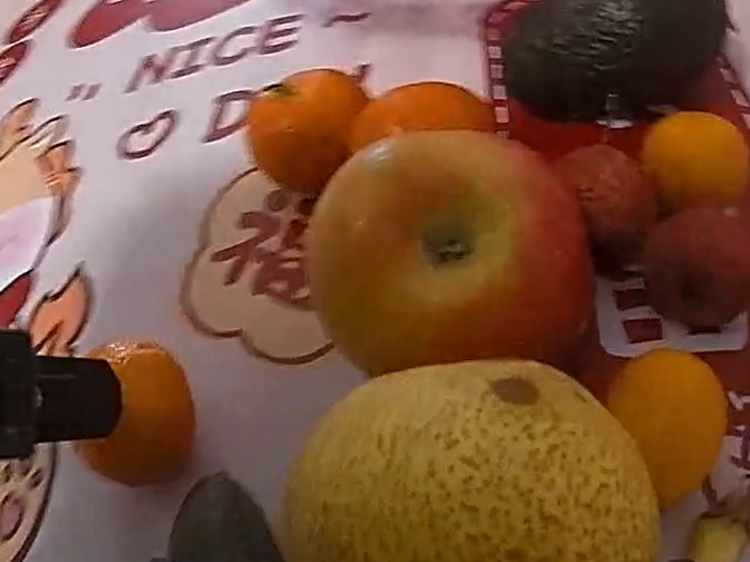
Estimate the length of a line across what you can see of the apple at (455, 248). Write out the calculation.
Actual span ≈ 6.2 cm
Edge pixels: (308, 258), (586, 241)
Span in the image = sqrt((586 - 308)^2 + (258 - 241)^2) = 279 px
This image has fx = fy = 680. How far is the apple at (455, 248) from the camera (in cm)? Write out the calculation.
Distance from the camera = focal length * actual span / span in the image = 680 * 6.2 / 279 = 15.1 cm
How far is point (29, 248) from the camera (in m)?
0.254
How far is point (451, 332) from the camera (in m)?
0.141
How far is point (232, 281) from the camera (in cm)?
21.7
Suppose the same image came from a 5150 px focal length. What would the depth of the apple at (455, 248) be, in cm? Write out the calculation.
Distance from the camera = focal length * actual span / span in the image = 5150 * 6.2 / 279 = 114.4 cm
